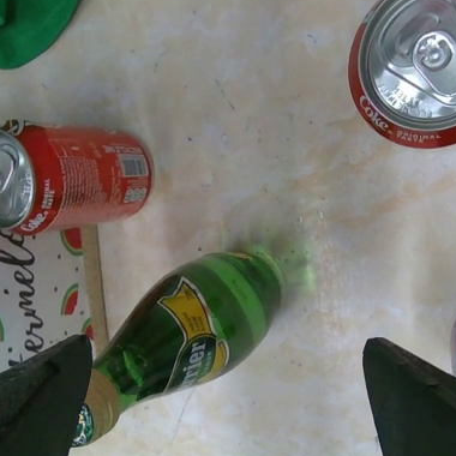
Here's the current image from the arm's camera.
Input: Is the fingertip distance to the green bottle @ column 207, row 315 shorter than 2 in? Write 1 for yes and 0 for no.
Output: 0
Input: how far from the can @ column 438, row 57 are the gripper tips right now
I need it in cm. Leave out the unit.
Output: 12.5
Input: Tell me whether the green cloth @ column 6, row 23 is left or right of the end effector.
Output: left
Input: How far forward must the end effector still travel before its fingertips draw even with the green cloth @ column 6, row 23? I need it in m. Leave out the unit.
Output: 0.286
